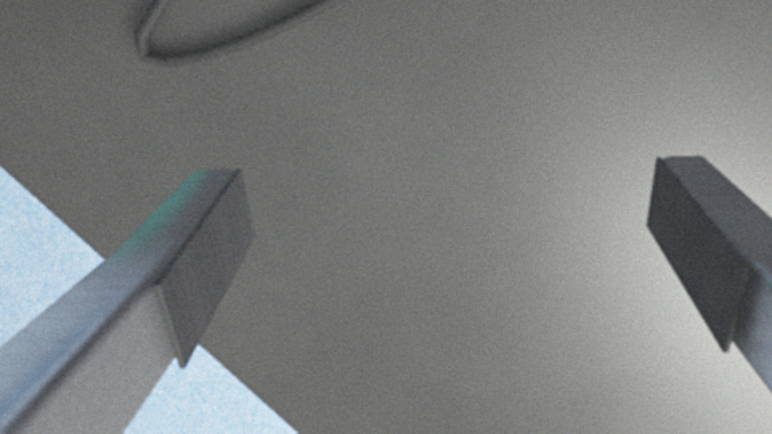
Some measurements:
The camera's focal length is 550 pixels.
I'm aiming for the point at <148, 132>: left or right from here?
Left
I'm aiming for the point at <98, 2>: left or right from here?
Left
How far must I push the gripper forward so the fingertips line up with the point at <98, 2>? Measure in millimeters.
About 127 millimeters
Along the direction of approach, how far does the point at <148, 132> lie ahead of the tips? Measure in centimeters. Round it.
About 13 centimeters
